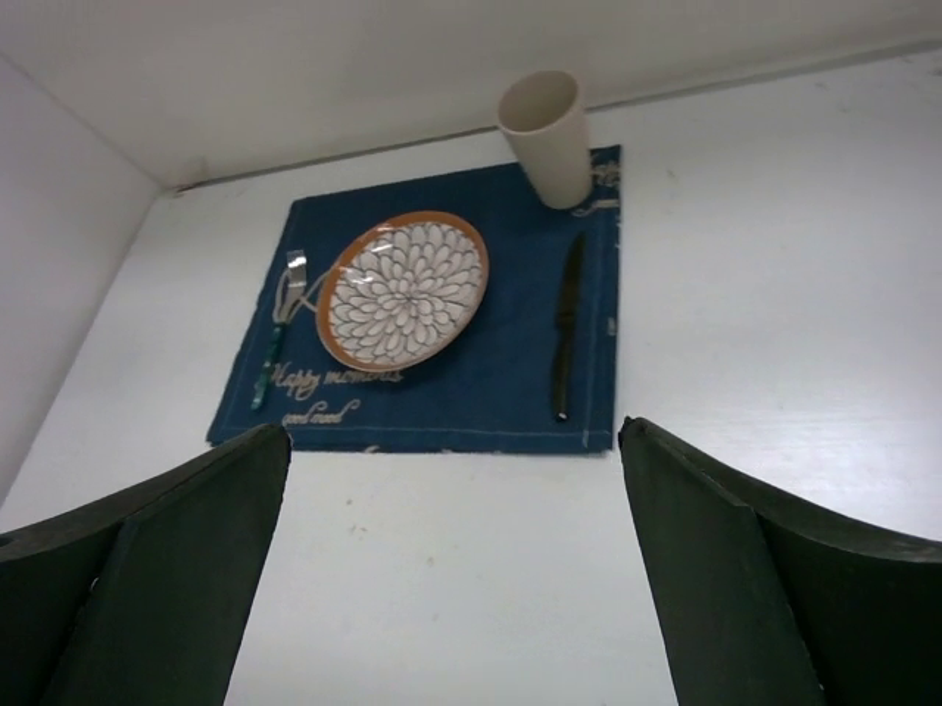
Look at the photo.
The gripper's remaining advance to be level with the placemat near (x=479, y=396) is 25.7 centimetres.
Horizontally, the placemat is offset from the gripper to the right.
